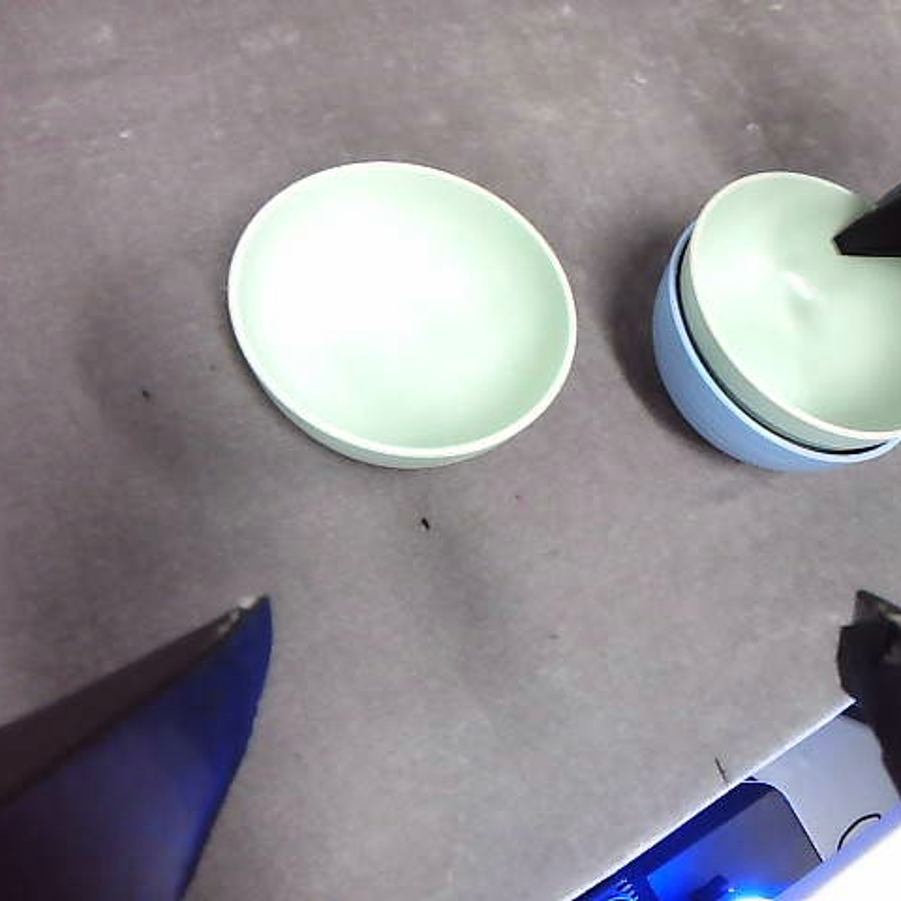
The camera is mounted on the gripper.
gripper advance to level with the blue bowl near (716, 395) (cm): 23.5
the blue bowl near (716, 395) left/right of gripper: right
